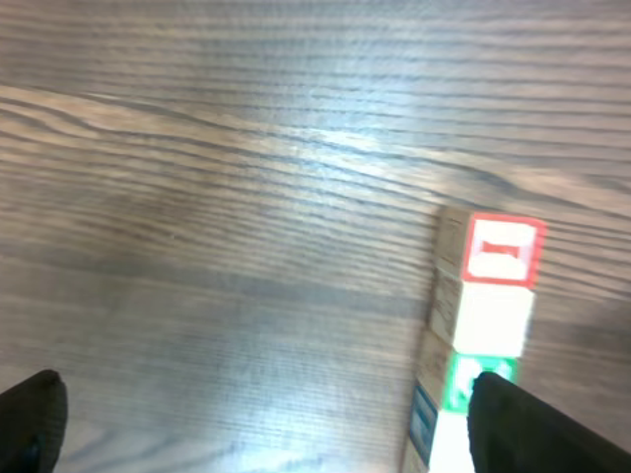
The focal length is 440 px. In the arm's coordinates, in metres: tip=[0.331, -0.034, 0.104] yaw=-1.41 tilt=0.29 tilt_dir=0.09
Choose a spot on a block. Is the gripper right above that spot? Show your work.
Block: pixel (488, 241)
Spot straight below the gripper: (254, 272)
Offset right in the image ~ 0.097 m
Offset up in the image ~ 0.021 m
Image right, in the arm's axes = (cos(yaw), sin(yaw)) = (cos(-1.41), sin(-1.41)) = (0.160, -0.987)
Image up, in the arm's axes = (-sin(yaw), cos(yaw)) = (0.987, 0.160)
Move = offset right * image right + offset up * image up = 0.097 * (0.160, -0.987) + 0.021 * (0.987, 0.160) = (0.036, -0.092) m
Goal = tip + move = (0.331, -0.034) + (0.036, -0.092) = (0.367, -0.126) m
Length of the move = sqrt(0.036**2 + (-0.092)**2) = 0.099 m
Lined up (within 0.02 m)? 0.099 >= 0.02, so no
